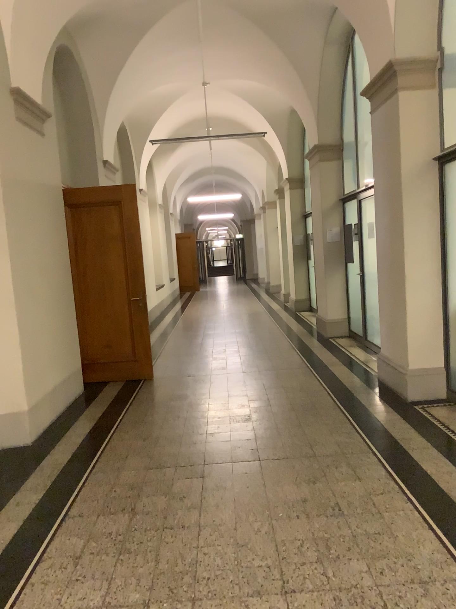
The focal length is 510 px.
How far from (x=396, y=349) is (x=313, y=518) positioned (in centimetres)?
243

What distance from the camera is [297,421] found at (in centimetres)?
431

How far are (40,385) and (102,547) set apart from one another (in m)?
2.26

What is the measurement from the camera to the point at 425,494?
2.94 m

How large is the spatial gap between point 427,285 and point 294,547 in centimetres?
293

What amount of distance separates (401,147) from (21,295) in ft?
11.7

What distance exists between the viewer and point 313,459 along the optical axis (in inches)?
140

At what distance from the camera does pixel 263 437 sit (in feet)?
13.1

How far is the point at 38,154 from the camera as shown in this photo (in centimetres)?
491

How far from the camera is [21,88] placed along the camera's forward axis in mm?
4496

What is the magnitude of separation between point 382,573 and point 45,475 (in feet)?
7.78

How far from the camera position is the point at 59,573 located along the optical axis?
2.46 m

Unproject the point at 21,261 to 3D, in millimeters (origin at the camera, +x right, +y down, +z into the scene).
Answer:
(-1758, -347, 4285)

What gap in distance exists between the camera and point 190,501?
10.0 ft

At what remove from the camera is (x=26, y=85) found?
462cm

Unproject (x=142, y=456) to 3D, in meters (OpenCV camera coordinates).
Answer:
(-0.65, 1.15, 3.79)

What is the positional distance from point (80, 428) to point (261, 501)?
2134mm

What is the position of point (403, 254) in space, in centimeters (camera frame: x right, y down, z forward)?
(160, -44, 462)

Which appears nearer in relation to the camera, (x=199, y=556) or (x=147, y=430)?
(x=199, y=556)
